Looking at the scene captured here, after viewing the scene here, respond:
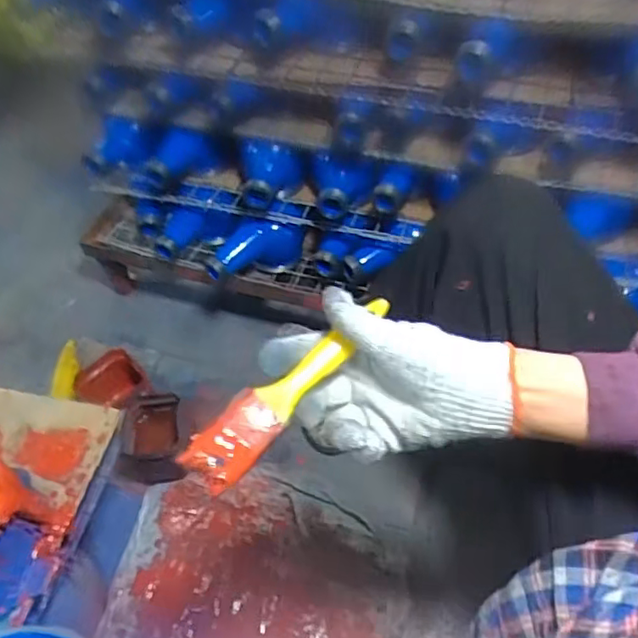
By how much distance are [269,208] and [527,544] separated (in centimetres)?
53.6

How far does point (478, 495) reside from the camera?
2.496 ft

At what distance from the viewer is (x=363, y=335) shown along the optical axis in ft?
1.313

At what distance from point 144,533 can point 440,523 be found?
14.44 inches

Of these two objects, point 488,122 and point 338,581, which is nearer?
point 488,122

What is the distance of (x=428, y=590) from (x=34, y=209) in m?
0.976

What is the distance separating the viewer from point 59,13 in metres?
0.728

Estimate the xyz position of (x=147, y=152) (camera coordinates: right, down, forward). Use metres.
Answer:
(-0.251, -0.244, 0.891)

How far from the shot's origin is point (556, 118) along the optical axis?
1.954 feet

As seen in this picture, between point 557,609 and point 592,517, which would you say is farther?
point 592,517

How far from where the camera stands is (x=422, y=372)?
38.9 centimetres

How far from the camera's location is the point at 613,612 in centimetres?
36.9

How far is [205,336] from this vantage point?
3.256 feet

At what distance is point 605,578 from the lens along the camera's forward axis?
1.311ft

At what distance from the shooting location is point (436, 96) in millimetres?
617

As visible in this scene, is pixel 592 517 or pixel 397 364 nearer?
pixel 397 364

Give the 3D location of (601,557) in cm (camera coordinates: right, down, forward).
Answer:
(18.8, 15.9, 40.7)

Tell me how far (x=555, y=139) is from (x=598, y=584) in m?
0.430

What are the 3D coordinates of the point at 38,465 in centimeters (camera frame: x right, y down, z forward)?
(-27.3, 14.2, 59.3)

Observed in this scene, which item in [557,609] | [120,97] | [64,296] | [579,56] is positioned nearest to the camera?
[557,609]

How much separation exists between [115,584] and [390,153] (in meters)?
0.607

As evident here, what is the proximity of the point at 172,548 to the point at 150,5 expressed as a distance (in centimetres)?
63.0

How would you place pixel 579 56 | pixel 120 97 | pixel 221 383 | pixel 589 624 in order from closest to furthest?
pixel 589 624 < pixel 579 56 < pixel 120 97 < pixel 221 383
